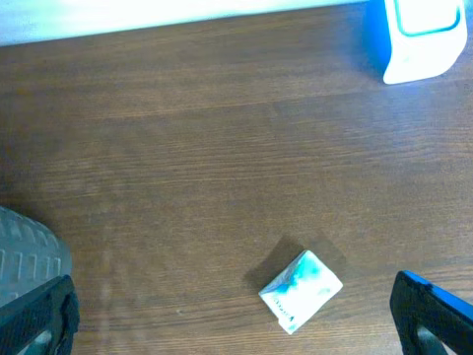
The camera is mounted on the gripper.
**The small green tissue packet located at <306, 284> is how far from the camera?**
33.5 centimetres

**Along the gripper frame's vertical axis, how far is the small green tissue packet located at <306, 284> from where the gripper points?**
Down by 17.5 centimetres

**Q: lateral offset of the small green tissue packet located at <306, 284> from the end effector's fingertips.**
Right by 7.4 centimetres

